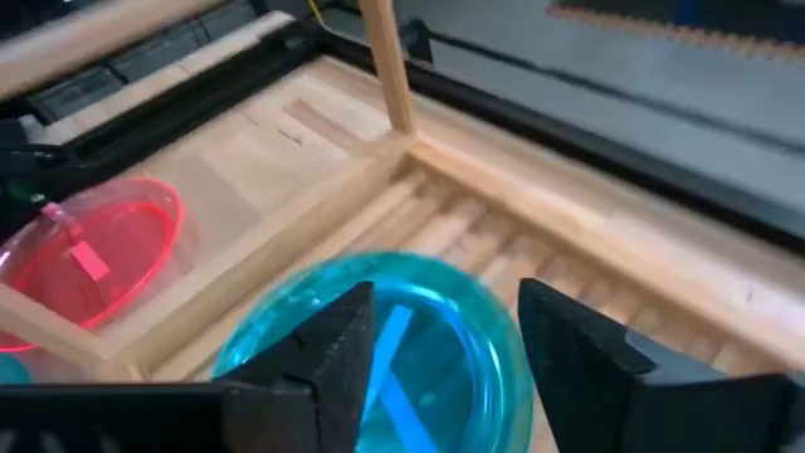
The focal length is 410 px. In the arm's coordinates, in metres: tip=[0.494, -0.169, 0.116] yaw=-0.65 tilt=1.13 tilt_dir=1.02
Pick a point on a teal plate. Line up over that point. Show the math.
Teal plate: at (459, 365)
Spot straight below the gripper: (481, 429)
Gap right in the image ≈ -0.008 m
Gap up in the image ≈ 0.032 m
Image right, in the arm's axes = (cos(yaw), sin(yaw)) = (cos(-0.65), sin(-0.65)) = (0.796, -0.605)
Image up, in the arm's axes = (-sin(yaw), cos(yaw)) = (0.605, 0.796)
Move = gap right · image right + gap up · image up = -0.008 · (0.796, -0.605) + 0.032 · (0.605, 0.796) = (0.013, 0.030) m
New position = tip + move = (0.494, -0.169) + (0.013, 0.030) = (0.507, -0.139) m
Length of the move = √(0.013² + 0.030²) = 0.033 m
Lined up to begin with (within 0.02 m)? 0.033 ≥ 0.02, so no
